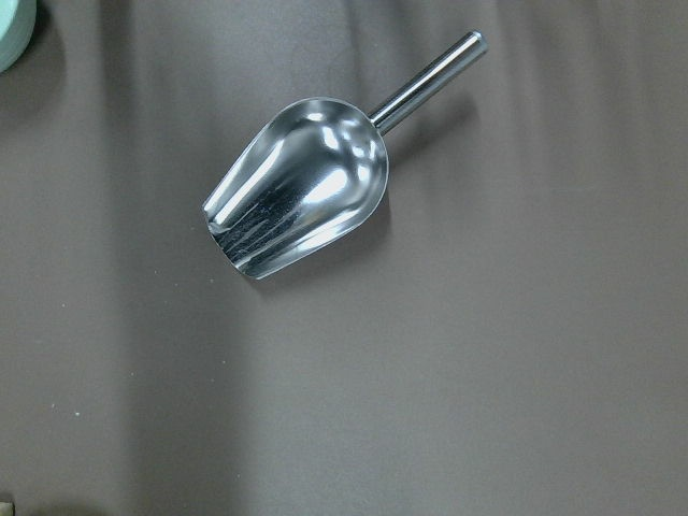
Point to the metal scoop, then give the depth in mm. 302,200, 359 millimeters
